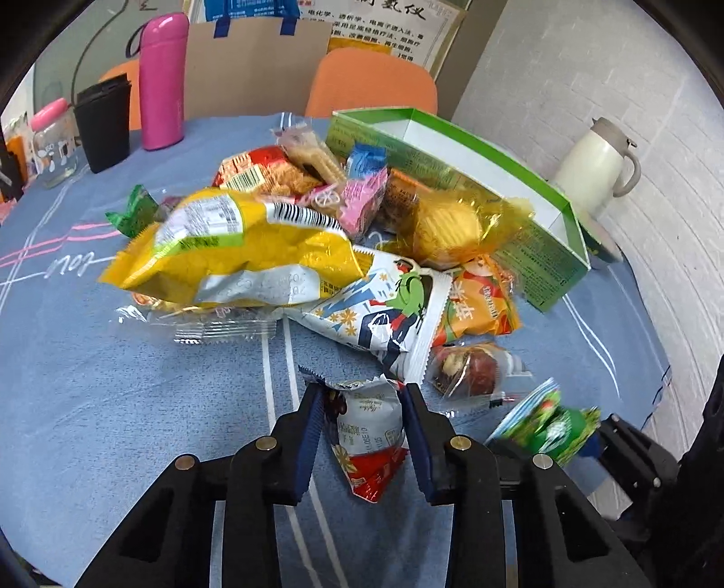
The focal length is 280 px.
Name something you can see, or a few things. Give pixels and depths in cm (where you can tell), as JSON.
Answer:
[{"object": "cream jug", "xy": [593, 168]}, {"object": "black cup", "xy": [102, 121]}, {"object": "white cartoon-print pack", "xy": [376, 307], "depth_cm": 14.2}, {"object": "open green box", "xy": [534, 253], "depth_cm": 20.6}, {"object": "small red-and-white snack packet", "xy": [366, 433], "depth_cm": 10.6}, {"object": "big yellow bag", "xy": [235, 253], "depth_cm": 8.8}]

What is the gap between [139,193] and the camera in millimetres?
144

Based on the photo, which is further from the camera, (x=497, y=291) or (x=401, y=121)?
(x=401, y=121)

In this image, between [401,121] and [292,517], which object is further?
[401,121]

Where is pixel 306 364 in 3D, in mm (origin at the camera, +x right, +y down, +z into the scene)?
(-32, 26, 151)

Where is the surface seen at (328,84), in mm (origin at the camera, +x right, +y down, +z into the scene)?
(-85, -570, 504)

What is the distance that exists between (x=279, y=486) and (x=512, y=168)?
442 mm

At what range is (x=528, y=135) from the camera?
1.976 ft

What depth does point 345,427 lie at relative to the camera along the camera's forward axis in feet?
0.36

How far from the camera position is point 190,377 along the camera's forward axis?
127 mm

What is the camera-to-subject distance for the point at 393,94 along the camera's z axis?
0.56m

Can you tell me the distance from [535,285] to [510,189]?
213 millimetres

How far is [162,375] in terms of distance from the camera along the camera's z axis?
12.2 centimetres

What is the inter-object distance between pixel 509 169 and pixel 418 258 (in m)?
0.30

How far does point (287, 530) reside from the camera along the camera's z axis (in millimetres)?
100

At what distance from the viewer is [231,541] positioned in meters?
0.04

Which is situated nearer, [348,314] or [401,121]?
[348,314]

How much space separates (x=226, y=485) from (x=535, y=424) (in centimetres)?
12.9
